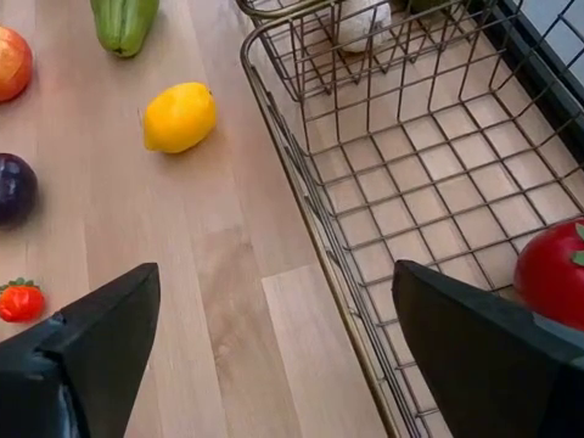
Q: Find the real distance, not the image one, between the lemon located at 179,121 and the red tomato located at 22,299.
A: 7.5 inches
Q: Please check if the lemon located at 179,121's width goes beyond 4 inches.
A: no
Q: depth from camera for the lemon located at 179,121
A: 12.8 inches
